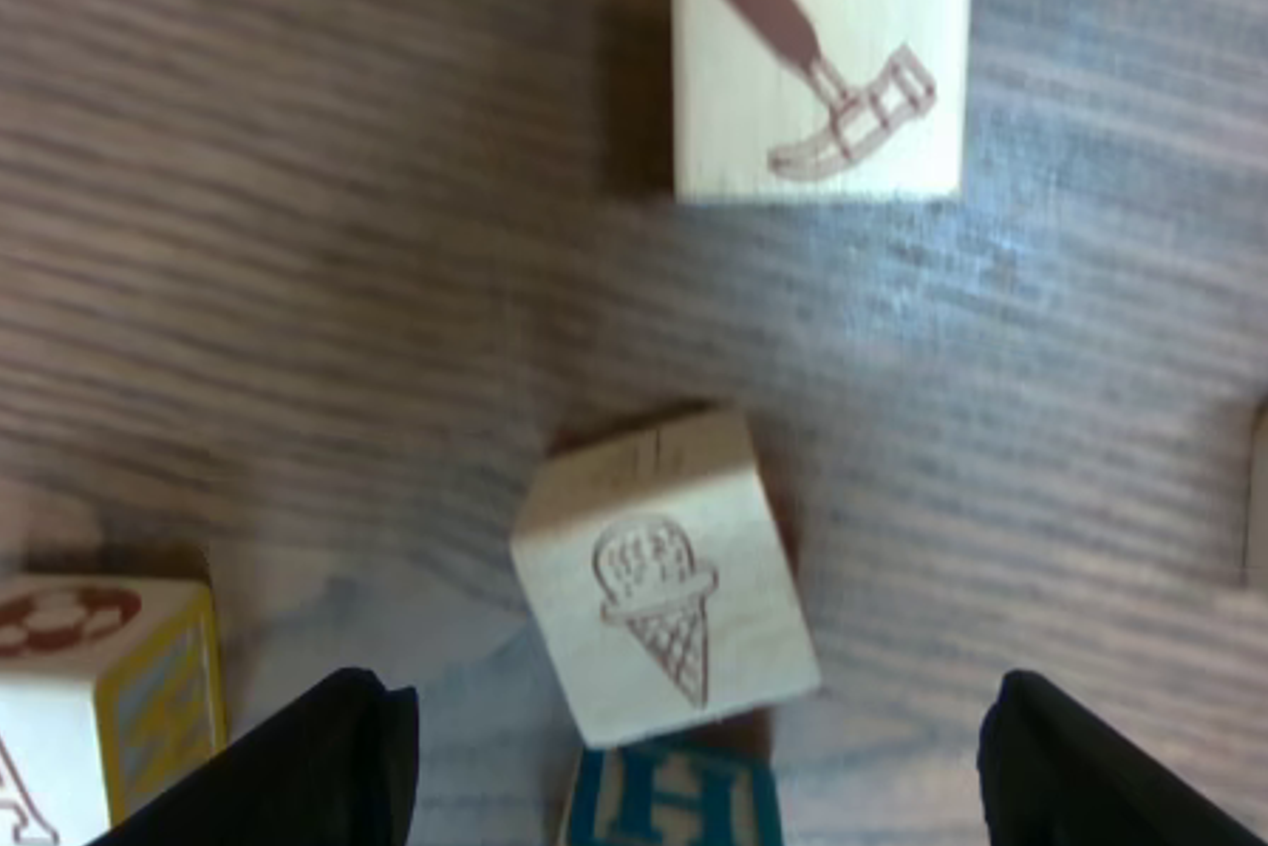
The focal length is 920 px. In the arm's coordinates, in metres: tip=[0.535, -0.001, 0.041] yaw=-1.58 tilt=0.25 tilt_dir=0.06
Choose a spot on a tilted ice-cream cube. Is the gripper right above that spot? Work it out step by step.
Tilted ice-cream cube: at (658, 595)
Spot straight below the gripper: (659, 665)
Offset right in the picture ≈ 0.000 m
Offset up in the picture ≈ 0.008 m
Picture right, in the arm's axes = (cos(yaw), sin(yaw)) = (cos(-1.58), sin(-1.58)) = (-0.009, -1.000)
Picture up, in the arm's axes = (-sin(yaw), cos(yaw)) = (1.000, -0.009)
Move = offset right · picture right + offset up · picture up = 0.000 · (-0.009, -1.000) + 0.008 · (1.000, -0.009) = (0.008, 0.000) m
New position = tip + move = (0.535, -0.001) + (0.008, 0.000) = (0.543, -0.001) m
Length of the move = √(0.008² + 0.000²) = 0.008 m
Lined up (within 0.02 m)? 0.008 < 0.02, so yes
